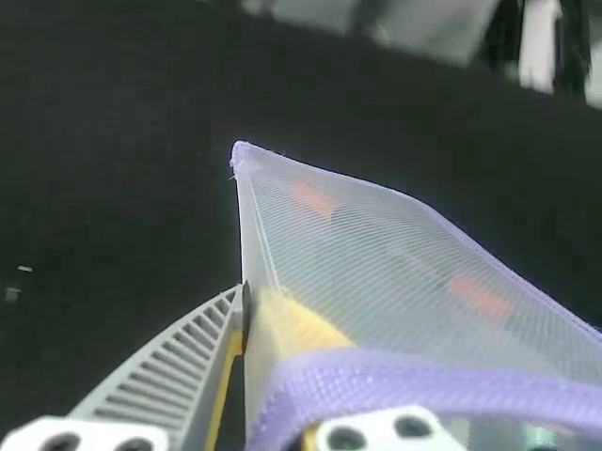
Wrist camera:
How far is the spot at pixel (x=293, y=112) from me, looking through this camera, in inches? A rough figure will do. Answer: 14 in.
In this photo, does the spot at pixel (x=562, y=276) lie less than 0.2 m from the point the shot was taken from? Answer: Nope.
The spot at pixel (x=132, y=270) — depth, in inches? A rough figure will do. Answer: 12 in.
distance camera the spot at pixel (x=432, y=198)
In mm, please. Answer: 344 mm.
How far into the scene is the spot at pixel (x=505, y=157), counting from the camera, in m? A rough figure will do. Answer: 0.36 m.
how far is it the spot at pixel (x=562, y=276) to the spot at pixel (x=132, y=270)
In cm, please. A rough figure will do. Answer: 33 cm.
